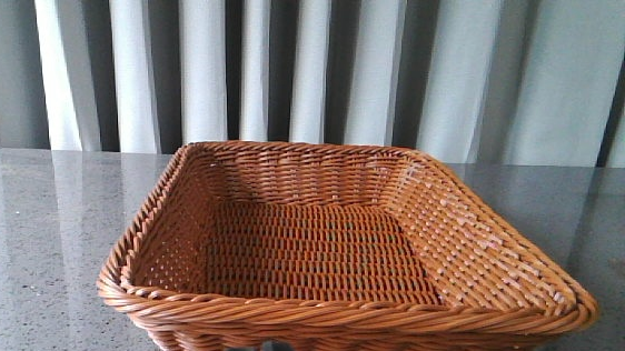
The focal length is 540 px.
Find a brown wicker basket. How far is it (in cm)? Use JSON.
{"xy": [354, 254], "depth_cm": 44.6}
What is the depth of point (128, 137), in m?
0.769
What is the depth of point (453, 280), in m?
0.378
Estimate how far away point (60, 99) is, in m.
0.740
